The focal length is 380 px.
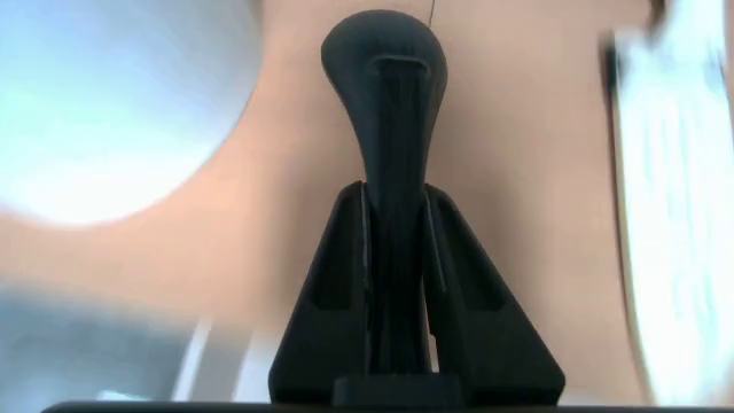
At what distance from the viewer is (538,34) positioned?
0.205m

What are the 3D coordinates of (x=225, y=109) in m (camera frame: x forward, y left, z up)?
(0.200, 0.074, 0.052)

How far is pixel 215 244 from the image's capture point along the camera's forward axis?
0.605 ft

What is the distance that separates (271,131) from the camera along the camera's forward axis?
200mm

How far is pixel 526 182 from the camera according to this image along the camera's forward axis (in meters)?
0.181

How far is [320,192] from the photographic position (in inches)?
7.38

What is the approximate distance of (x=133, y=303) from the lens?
0.180 m

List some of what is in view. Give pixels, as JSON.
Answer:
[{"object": "black-handled utensil", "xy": [382, 79]}]

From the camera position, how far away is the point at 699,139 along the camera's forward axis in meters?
0.182

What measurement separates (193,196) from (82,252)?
0.205ft

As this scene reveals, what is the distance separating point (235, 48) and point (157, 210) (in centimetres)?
9.3

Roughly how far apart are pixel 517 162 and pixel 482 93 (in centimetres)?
4.3

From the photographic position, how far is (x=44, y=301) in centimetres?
18.6

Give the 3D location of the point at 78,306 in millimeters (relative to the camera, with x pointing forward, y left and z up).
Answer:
(183, 140, -49)

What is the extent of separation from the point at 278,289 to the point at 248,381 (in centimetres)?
4.2
